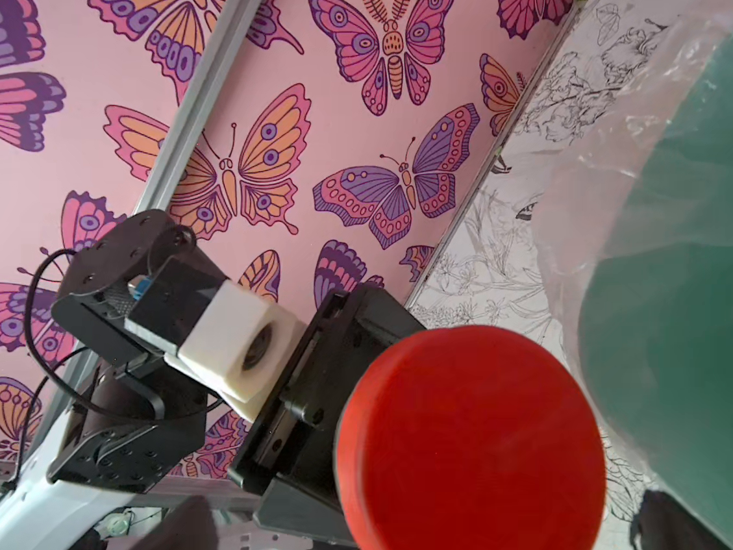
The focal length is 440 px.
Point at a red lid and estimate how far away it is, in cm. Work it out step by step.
Position in the image: (467, 448)
Edges: (338, 488), (604, 463)
Size in pixels = √((604 − 338)² + (488 − 463)²) = 267 px
True size ≈ 6.6 cm
Distance = focal length × true size ÷ size in pixels = 440 × 6.6 ÷ 267 = 10.9 cm
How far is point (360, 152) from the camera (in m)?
0.663
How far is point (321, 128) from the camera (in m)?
0.624
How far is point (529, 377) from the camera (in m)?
0.112
